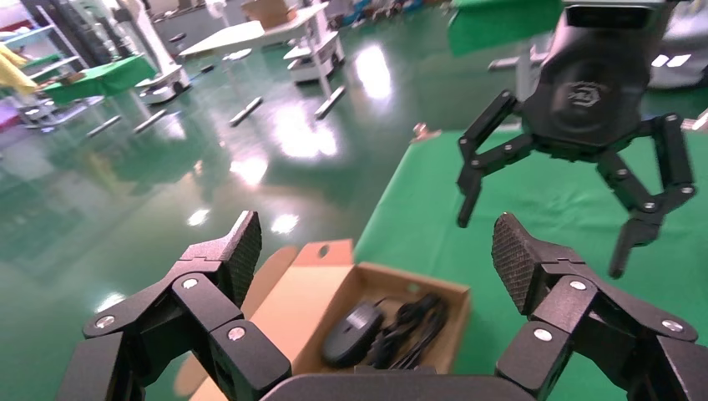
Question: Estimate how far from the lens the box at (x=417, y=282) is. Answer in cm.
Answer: 51.4 cm from the camera.

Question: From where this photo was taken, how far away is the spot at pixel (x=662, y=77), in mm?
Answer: Maybe 1830 mm.

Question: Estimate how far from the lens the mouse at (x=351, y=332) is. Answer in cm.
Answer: It's 50.1 cm away.

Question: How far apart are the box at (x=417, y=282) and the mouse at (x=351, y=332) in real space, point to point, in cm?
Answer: It's about 11.5 cm.

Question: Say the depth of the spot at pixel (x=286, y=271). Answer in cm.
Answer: Maybe 66.8 cm.

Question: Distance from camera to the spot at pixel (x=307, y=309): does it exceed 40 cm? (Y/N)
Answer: Y.

